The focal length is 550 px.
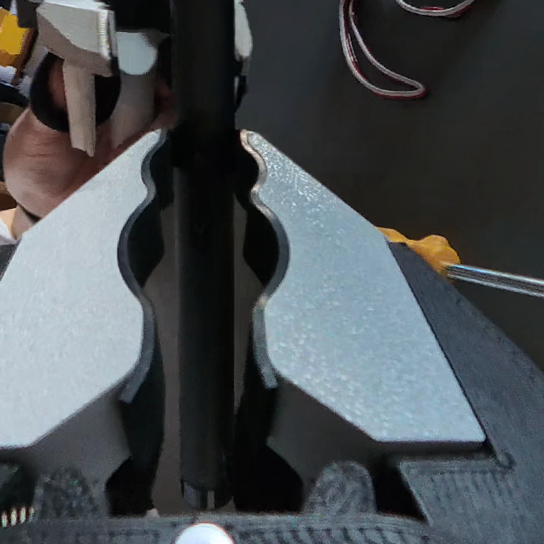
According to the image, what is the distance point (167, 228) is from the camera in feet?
0.970

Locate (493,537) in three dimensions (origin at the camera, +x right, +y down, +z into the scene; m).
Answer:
(0.022, 0.026, 0.063)

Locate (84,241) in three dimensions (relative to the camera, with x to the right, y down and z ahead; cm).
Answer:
(-3.3, -0.6, 9.2)

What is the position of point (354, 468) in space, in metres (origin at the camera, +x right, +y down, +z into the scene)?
(0.008, 0.021, 0.067)

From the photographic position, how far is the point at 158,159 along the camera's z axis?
0.116m

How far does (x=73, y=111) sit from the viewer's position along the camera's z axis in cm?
19.4

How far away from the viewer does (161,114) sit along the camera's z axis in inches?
9.88

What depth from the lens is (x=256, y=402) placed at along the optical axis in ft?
0.259

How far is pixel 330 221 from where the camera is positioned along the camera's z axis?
10.1 centimetres

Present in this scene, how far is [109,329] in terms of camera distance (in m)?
0.079

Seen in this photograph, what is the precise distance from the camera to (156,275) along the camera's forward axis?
29.9cm

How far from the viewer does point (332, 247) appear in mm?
95
